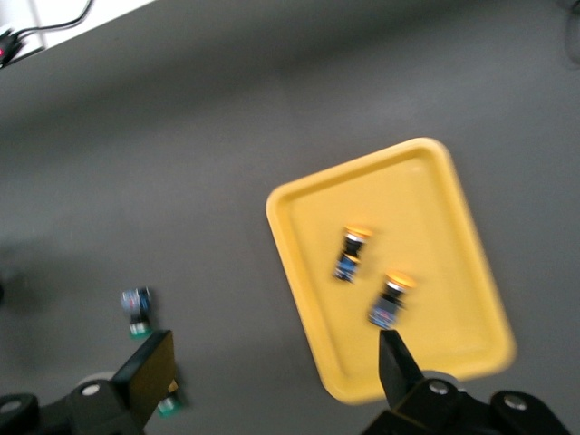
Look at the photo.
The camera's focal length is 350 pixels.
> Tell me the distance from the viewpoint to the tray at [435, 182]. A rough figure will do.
50 cm
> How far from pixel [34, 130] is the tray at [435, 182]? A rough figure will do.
69 cm
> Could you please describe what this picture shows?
A robot gripper's two black fingers are above a grey surface with a yellow tray holding two small orange-topped objects, while two small objects with green ends lie outside the tray on the left.
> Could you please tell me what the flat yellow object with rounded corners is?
It is a shallow plastic tray.
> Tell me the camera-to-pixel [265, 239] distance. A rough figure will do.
55 cm
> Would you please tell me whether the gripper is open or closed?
The gripper is open.
